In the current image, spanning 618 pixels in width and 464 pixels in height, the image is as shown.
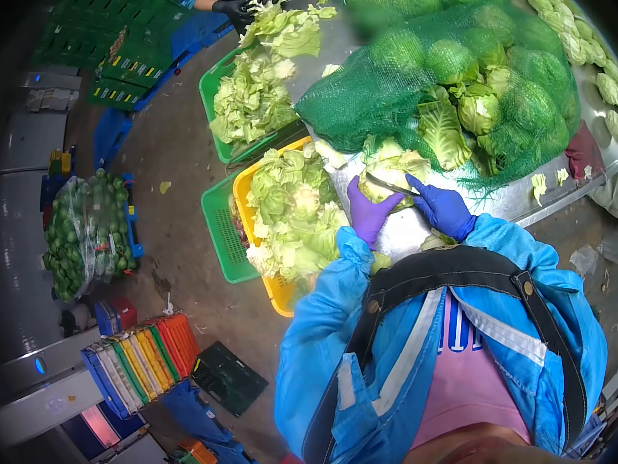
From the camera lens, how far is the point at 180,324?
1.695 m

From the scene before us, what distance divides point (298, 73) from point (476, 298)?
65.3 centimetres

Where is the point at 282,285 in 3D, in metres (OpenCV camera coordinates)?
(-0.103, 0.206, 0.897)

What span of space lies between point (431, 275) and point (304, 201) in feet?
1.565

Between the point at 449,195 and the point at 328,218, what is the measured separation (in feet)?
1.172

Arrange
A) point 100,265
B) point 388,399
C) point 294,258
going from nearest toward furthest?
point 388,399, point 294,258, point 100,265

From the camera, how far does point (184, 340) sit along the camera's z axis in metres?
1.678

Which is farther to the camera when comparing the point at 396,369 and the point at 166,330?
the point at 166,330

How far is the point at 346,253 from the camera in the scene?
0.400 m

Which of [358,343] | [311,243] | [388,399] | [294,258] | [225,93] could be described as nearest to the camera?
[388,399]

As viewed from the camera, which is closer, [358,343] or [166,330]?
[358,343]

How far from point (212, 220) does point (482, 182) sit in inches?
48.72

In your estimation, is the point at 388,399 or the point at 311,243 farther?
the point at 311,243

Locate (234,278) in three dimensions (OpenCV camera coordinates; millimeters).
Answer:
(-401, 249, 1226)

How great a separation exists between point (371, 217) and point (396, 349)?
27.3 centimetres

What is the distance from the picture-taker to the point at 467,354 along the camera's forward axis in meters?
0.163

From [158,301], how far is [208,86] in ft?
6.357

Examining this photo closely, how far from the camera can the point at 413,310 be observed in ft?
0.699

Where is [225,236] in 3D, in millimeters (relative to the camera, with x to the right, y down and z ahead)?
(-472, 24, 1290)

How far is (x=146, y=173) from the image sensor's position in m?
1.727

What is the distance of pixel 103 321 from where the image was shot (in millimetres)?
1807

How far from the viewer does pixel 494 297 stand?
0.588 ft

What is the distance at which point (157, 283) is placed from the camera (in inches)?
72.53
